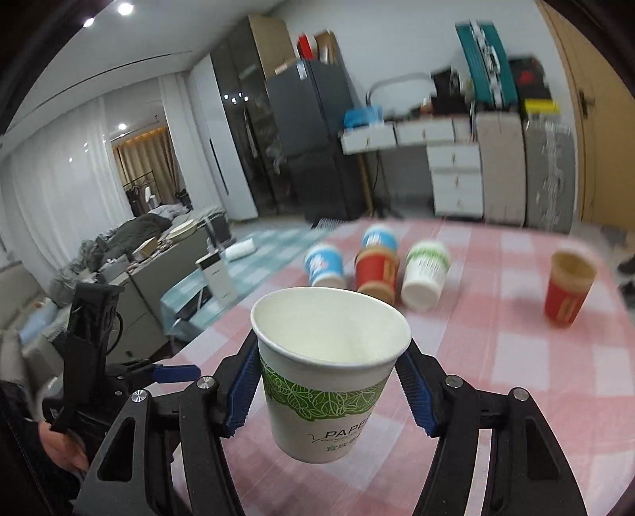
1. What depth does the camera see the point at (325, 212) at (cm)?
214.2 cm
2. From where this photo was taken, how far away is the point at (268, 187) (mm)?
2529 mm
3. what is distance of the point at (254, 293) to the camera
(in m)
0.494 m
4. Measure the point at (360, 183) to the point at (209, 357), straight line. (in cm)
199.6 cm
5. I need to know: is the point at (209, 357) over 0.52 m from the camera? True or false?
false
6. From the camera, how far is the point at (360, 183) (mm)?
2041 mm
